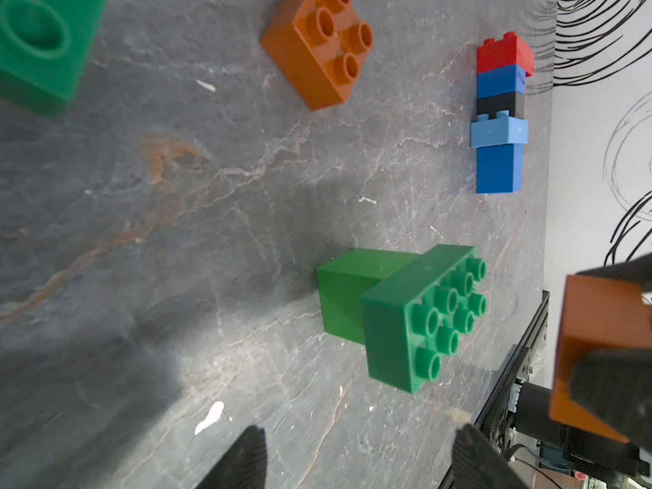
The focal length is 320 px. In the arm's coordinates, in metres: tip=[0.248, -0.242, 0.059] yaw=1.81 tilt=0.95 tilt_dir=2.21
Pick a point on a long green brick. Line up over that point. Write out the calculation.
Long green brick: pixel (5, 24)
Where the gripper would land: (254, 382)
Offset right in the picture ≈ -0.058 m
Offset up in the picture ≈ 0.092 m
Picture right, in the arm's axes = (cos(yaw), sin(yaw)) = (cos(1.81), sin(1.81)) = (-0.237, 0.972)
Picture up, in the arm's axes = (-sin(yaw), cos(yaw)) = (-0.972, -0.237)
Move = offset right × picture right + offset up × picture up = -0.058 × (-0.237, 0.972) + 0.092 × (-0.972, -0.237) = (-0.076, -0.078) m
New position = tip + move = (0.248, -0.242) + (-0.076, -0.078) = (0.172, -0.320) m
Distance to move = √((-0.076)² + (-0.078)²) = 0.109 m
Lined up before moving (within 0.02 m)? 0.109 ≥ 0.02, so no
